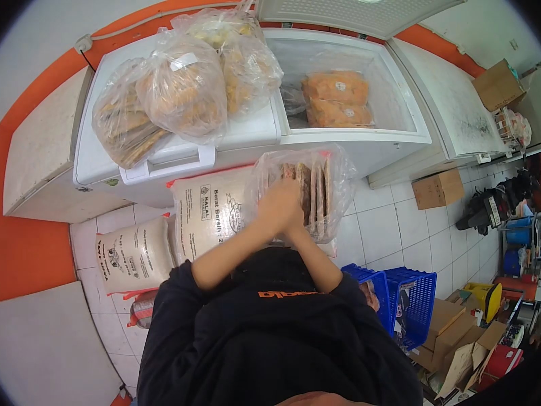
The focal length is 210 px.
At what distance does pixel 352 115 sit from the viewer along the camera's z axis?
1.001m

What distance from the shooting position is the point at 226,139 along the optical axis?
0.519 meters

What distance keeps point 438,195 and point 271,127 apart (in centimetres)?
148.6

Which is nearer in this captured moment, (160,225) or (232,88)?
(232,88)

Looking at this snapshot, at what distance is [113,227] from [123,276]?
22.93 inches

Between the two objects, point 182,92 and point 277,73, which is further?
point 277,73

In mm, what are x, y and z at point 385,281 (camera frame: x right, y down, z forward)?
(697, 466, 1052)

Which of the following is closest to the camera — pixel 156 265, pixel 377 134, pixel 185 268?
pixel 185 268

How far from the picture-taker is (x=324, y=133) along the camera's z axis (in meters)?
0.663

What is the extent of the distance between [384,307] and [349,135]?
1128 mm

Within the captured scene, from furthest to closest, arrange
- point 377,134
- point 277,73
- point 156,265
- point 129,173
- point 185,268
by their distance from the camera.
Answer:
point 156,265 > point 377,134 > point 129,173 > point 277,73 > point 185,268

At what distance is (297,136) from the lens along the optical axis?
24.70 inches

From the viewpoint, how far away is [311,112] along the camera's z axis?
103.9 centimetres

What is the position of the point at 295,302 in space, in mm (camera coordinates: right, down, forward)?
(33, 129, 248)

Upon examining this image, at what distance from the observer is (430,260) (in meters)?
1.495

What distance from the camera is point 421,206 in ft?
4.885

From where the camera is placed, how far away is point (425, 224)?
154.8 centimetres

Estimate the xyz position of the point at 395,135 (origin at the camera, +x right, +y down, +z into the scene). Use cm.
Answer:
(50.6, -27.9, 70.4)

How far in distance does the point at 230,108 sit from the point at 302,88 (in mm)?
780

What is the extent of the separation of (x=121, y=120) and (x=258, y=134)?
0.369m

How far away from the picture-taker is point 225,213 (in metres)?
0.649

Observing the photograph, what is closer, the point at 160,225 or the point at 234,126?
the point at 234,126

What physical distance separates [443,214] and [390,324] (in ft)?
4.256
